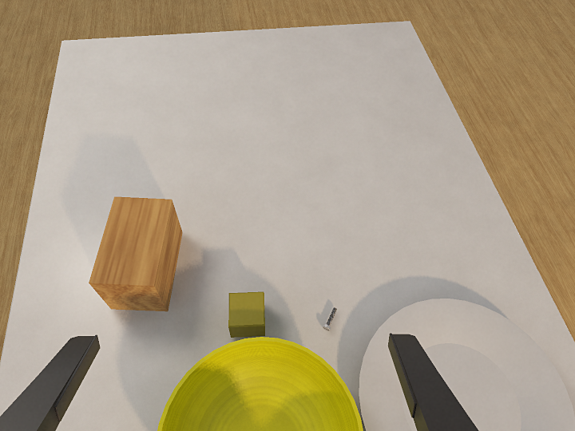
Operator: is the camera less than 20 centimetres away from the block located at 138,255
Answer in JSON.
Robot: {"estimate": false}
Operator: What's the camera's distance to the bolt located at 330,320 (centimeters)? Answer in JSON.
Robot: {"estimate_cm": 39.3}
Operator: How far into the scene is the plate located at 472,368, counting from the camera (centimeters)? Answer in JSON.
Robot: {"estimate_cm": 37.7}
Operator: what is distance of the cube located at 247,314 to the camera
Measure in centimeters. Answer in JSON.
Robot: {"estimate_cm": 36.6}
